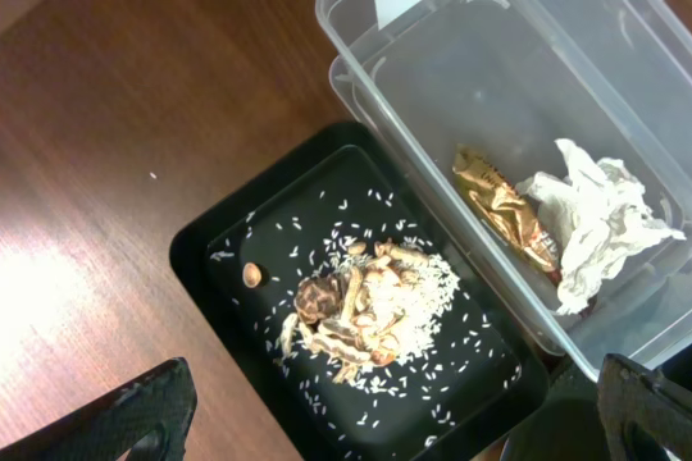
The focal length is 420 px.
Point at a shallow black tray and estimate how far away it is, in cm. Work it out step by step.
Pixel: (337, 170)
Edges: (257, 392), (458, 250)
Size in the image = sqrt((458 - 257)**2 + (392 - 250)**2) = 246 px
Actual size ~ 20.1 cm
Distance = focal length * actual size / size in the image = 420 * 20.1 / 246 = 34.3 cm
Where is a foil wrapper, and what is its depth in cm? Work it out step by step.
Pixel: (491, 196)
Edges: (454, 160), (558, 263)
Size in the image = sqrt((558 - 454)**2 + (263 - 160)**2) = 146 px
Actual size ~ 11.4 cm
Distance = focal length * actual size / size in the image = 420 * 11.4 / 146 = 32.8 cm
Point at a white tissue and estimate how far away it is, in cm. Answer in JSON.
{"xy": [593, 211], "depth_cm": 31.3}
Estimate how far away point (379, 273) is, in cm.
34.4
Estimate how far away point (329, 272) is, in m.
0.355
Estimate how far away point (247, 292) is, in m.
0.354
